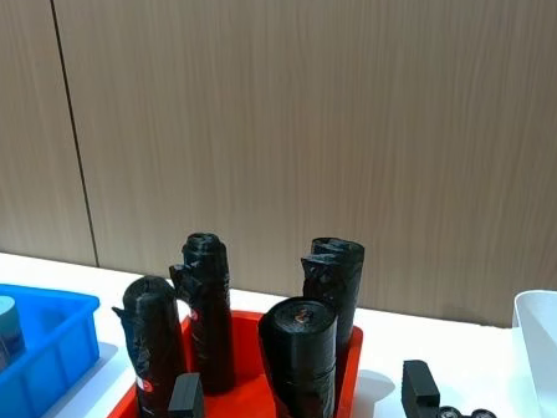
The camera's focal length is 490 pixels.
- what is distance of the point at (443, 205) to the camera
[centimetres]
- 55.1 centimetres.
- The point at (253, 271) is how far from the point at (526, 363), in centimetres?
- 39.7 centimetres.
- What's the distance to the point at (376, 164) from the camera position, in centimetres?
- 56.1 centimetres.
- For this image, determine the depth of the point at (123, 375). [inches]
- 20.0 inches.
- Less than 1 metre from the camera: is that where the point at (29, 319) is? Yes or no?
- Yes.
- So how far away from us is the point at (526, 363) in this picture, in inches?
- 13.0 inches.
